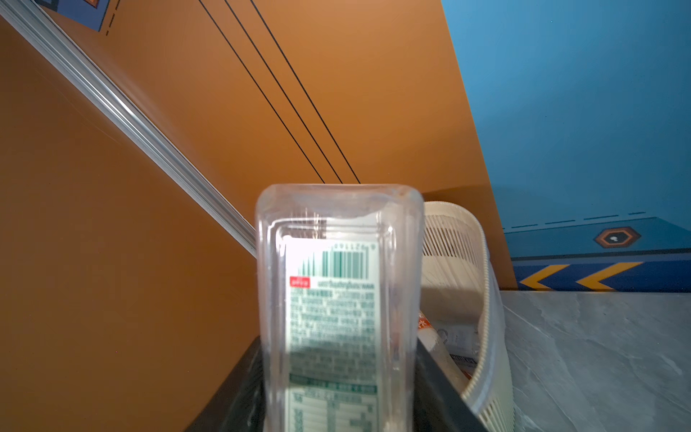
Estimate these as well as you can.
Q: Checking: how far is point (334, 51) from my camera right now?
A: approx. 12.7 inches
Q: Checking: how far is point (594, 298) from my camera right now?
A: approx. 16.1 inches
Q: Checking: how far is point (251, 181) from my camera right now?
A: approx. 22.5 inches
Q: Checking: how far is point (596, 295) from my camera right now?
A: approx. 16.3 inches
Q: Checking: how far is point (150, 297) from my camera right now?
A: approx. 21.1 inches
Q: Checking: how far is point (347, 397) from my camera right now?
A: approx. 2.8 inches
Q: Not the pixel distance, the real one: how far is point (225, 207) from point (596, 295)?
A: approx. 31.6 inches
